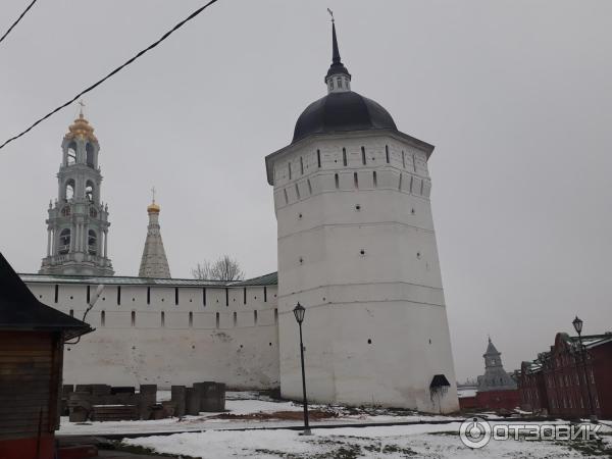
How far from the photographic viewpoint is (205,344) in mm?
25734

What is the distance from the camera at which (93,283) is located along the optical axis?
2559 cm

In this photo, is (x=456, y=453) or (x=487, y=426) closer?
(x=456, y=453)

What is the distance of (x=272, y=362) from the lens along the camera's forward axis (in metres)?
25.5

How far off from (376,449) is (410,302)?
1164 centimetres

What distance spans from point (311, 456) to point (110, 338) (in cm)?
1780

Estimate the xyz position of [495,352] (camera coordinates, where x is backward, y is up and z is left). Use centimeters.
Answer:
(-7106, -1490, -2294)

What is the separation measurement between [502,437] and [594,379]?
50.5 ft

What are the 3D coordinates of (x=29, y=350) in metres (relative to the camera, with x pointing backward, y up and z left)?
(-8.45, -1.74, 3.99)

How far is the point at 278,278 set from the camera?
23.8 meters

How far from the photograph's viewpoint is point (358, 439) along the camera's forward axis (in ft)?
36.2

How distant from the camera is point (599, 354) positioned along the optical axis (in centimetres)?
2355

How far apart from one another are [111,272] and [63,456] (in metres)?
44.4

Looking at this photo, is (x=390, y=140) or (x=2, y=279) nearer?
(x=2, y=279)

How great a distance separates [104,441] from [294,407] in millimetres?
10091

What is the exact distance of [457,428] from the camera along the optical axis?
12.9 m

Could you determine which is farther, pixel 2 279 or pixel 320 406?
pixel 320 406

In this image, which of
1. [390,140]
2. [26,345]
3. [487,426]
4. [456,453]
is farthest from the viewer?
[390,140]

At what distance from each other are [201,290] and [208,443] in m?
16.9

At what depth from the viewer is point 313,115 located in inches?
951

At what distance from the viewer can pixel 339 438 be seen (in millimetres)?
10984

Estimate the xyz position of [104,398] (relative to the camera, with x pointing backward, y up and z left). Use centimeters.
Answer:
(-1577, -454, 542)

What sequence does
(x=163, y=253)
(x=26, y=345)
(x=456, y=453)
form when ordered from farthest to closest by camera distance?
(x=163, y=253) > (x=456, y=453) > (x=26, y=345)
